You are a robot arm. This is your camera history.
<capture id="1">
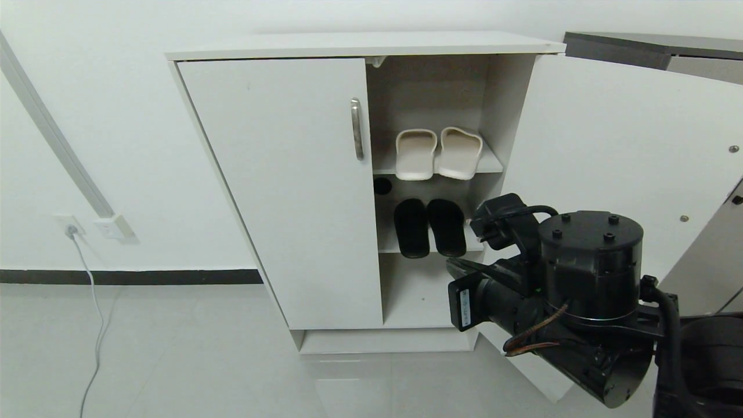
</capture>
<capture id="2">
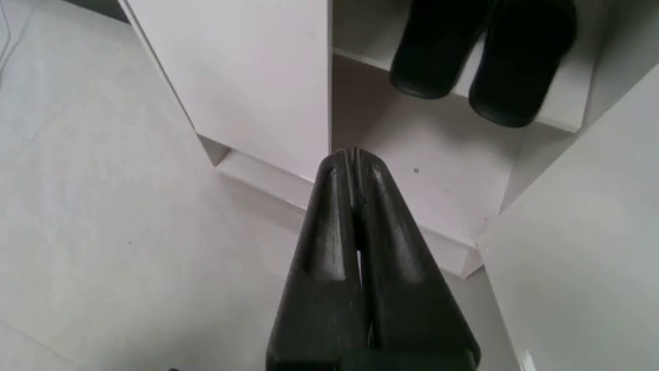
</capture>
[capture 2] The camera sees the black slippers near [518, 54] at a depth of 43 cm.
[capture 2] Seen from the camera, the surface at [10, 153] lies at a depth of 92 cm.
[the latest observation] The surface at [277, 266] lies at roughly 77 cm from the camera.
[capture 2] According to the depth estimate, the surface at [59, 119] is 96 cm from the camera.
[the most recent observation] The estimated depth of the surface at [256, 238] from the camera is 78 cm.
